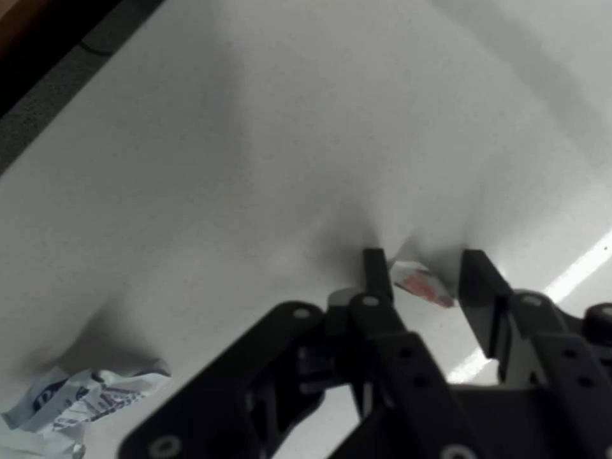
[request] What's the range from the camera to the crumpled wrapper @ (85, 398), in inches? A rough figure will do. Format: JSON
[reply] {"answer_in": 7}
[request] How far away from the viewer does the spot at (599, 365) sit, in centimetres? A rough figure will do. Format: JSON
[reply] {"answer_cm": 9}
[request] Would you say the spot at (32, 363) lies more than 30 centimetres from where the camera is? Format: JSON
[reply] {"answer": false}
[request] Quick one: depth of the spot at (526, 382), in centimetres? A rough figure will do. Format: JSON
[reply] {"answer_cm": 10}
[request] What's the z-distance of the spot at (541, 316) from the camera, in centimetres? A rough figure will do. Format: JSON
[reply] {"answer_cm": 12}
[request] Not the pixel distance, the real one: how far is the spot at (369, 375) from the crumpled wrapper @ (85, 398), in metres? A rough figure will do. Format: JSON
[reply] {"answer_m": 0.12}
